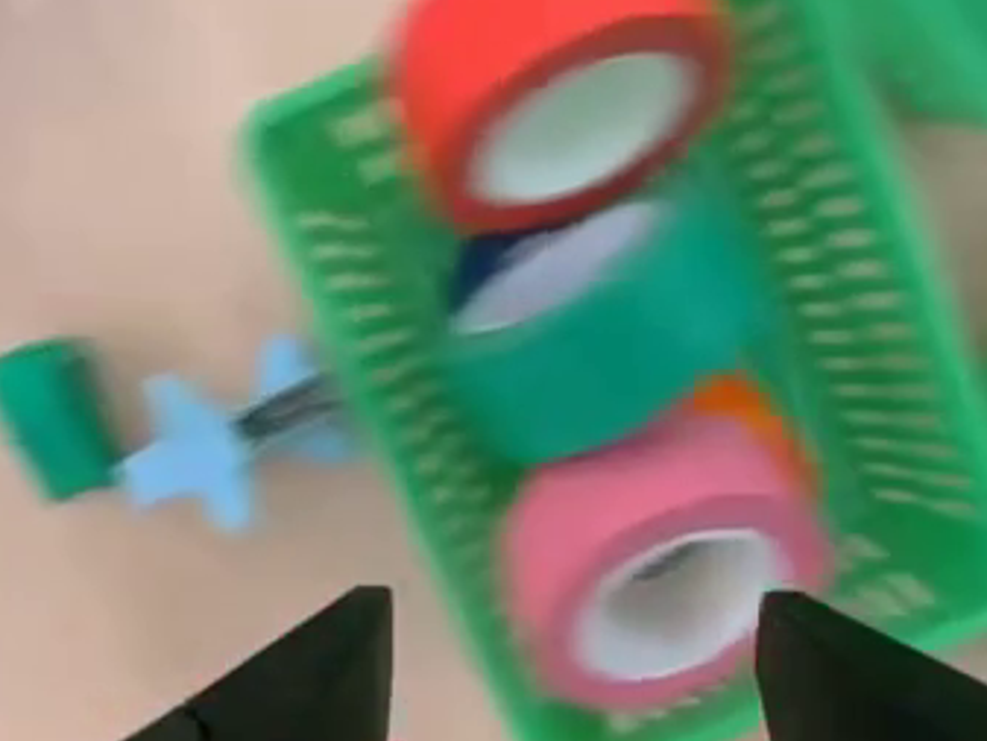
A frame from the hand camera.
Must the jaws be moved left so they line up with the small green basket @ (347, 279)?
yes

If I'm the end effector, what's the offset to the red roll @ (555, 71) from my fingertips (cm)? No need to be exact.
0 centimetres to the left, 6 centimetres up and 7 centimetres forward

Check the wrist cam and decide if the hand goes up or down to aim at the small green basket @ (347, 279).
up

